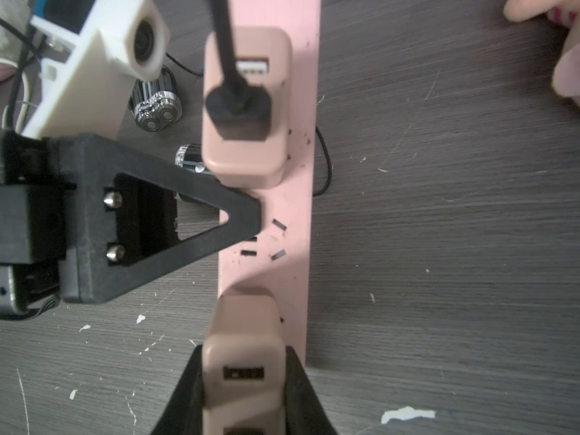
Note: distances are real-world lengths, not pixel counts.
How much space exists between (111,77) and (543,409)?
29.4 cm

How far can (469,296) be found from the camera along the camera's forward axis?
0.186 metres

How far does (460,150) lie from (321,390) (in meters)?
0.202

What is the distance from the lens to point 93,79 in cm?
10.1

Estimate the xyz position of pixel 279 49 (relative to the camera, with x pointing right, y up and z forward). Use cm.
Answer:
(-0.4, 5.2, 8.2)

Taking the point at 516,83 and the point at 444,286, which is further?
the point at 516,83

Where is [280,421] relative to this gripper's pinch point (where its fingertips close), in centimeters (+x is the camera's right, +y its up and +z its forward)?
(1.1, 0.4, -3.4)

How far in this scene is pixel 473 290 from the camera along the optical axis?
0.613 feet

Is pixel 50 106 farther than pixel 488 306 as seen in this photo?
No

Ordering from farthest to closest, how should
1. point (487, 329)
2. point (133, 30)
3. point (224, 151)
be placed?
point (487, 329)
point (133, 30)
point (224, 151)

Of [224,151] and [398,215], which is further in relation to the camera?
[398,215]

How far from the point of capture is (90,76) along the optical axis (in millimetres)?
99

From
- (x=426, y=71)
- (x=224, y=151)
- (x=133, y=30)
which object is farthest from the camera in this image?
(x=426, y=71)

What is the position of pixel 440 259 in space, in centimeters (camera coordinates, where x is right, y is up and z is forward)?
(10.7, -2.9, 19.5)

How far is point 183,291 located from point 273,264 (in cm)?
16.1

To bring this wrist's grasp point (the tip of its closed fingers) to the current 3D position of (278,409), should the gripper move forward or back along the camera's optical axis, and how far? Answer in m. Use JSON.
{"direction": "back", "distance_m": 0.026}

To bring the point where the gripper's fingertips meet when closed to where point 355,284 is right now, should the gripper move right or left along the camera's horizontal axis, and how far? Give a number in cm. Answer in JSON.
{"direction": "right", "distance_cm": 6.3}

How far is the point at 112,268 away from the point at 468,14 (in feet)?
1.056

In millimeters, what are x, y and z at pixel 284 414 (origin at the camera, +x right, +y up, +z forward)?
(-2, -51, 67)

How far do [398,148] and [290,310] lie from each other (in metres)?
0.169

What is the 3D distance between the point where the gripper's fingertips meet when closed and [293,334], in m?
0.022

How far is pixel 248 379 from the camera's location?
0.069 meters

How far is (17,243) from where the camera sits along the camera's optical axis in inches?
2.89

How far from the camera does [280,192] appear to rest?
0.361 feet

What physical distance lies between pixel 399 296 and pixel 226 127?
0.579 ft

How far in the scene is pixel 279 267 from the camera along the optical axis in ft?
0.360

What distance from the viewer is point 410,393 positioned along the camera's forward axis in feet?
0.585
